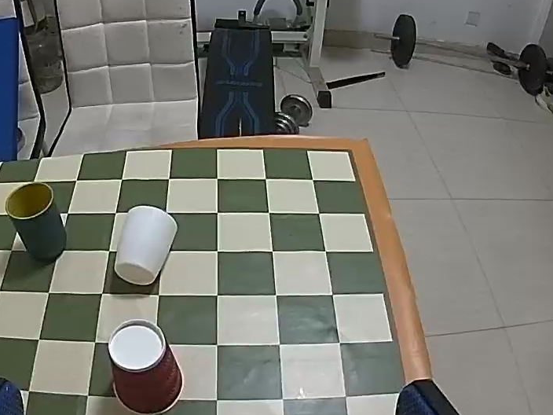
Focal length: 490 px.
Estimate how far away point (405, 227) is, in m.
1.688
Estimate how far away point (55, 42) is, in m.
1.965
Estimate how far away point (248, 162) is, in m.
0.835
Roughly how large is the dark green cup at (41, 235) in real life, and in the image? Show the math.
True size ~ 12.7 cm
Endpoints: (23, 184), (51, 264)
Size in the image = sqrt((51 - 23)**2 + (264 - 184)**2) = 85 px
